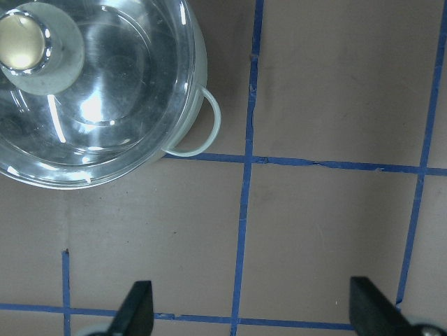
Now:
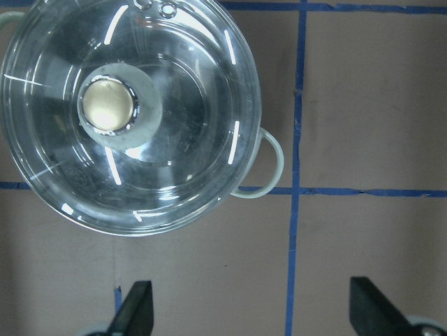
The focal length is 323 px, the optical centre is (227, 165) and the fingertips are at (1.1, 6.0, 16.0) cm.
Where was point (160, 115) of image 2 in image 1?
[81, 60]
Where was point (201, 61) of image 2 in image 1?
[145, 13]
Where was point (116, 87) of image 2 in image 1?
[28, 24]
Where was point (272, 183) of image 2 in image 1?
[209, 143]
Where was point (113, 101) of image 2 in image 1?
[24, 39]
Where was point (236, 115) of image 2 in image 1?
[172, 68]
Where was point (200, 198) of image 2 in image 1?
[133, 153]
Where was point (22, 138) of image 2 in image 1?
out of view
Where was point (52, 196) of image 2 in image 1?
out of view
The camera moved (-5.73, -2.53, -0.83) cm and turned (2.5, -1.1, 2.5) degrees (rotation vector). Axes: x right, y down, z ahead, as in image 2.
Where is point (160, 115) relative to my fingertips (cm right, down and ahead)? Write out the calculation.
In image 1: (81, 60)
Lens distortion: small
Corrected for the turn = (81, 60) rotated by (-2.5, 1.1, -2.5) degrees = (86, 82)
Parallax in x = 86 - 160 = -74 px
Pixels from centre = 86 - 227 = -141 px
Depth = (focal length * move right - pixels from centre * move ahead) / parallax = (323 * (-5.73) - (-141) * (-0.83)) / (-74) = (-1850.79 - 117.03) / (-74) = -1967.82 / (-74) = 26.6 cm
Right of the camera = (x - centre x) * depth / focal length = (160 - 227) * 26.6 / 323 = -5.5 cm
Down from the camera = (y - centre y) * depth / focal length = (115 - 165) * 26.6 / 323 = -4.1 cm
Offset = (right, down, depth) - fingertips = (-5.5, -4.1, 26.6) - (1.1, 6.0, 16.0) = (-6.6, -10.1, 10.6) cm
Would closing now pinch that exact spot? no
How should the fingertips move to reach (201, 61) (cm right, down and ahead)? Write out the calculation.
In image 1: (145, 13)
Lens distortion: small
Corrected for the turn = (145, 13) rotated by (-2.5, 1.1, -2.5) degrees = (147, 34)
Parallax in x = 147 - 201 = -54 px
Pixels from centre = 147 - 227 = -80 px
Depth = (focal length * move right - pixels from centre * move ahead) / parallax = (323 * (-5.73) - (-80) * (-0.83)) / (-54) = (-1850.79 - 66.4) / (-54) = -1917.19 / (-54) = 35.5 cm
Right of the camera = (x - centre x) * depth / focal length = (201 - 227) * 35.5 / 323 = -2.9 cm
Down from the camera = (y - centre y) * depth / focal length = (61 - 165) * 35.5 / 323 = -11.4 cm
Offset = (right, down, depth) - fingertips = (-2.9, -11.4, 35.5) - (1.1, 6.0, 16.0) = (-4.0, -17.4, 19.5) cm
Would closing now pinch that exact spot? no
